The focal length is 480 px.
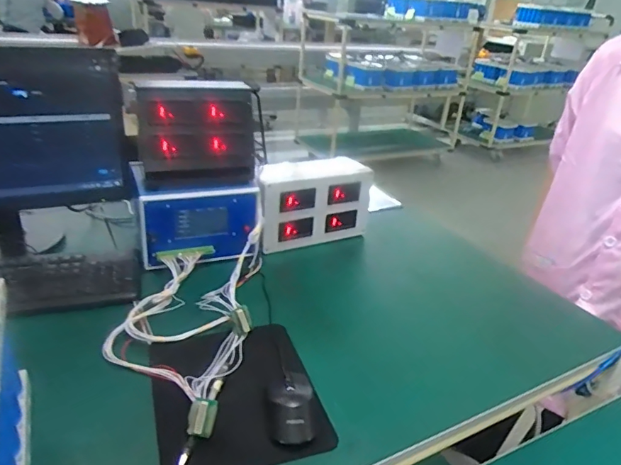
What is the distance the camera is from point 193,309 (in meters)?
0.767

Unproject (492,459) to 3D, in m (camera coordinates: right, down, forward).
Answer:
(0.246, 0.307, 0.647)

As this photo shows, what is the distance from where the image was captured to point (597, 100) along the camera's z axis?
3.016 feet

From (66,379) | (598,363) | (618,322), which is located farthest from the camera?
(618,322)

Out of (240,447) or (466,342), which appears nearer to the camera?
(240,447)

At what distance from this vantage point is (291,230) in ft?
3.087

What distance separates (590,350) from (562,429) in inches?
5.27

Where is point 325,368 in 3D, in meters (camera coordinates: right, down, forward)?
(0.024, 0.215, 0.754)

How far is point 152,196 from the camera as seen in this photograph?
2.664 ft

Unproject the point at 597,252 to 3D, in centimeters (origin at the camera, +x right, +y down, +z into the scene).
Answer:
(55.4, 3.9, 92.6)

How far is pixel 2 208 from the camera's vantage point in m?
0.841

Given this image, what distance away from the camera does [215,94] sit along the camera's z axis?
84.8 centimetres

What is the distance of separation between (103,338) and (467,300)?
2.101 feet

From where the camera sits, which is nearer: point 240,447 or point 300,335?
point 240,447

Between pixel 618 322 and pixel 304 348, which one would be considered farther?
pixel 618 322

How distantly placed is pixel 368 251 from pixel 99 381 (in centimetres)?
55.7

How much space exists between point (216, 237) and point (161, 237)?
97 millimetres

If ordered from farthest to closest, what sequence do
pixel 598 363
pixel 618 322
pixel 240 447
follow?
pixel 618 322, pixel 598 363, pixel 240 447

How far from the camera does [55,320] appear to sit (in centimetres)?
71.5

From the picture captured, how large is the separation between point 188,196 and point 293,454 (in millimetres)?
471

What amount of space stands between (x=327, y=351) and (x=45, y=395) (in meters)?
0.402

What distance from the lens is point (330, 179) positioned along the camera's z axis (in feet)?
3.084

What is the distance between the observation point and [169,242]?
0.838 metres
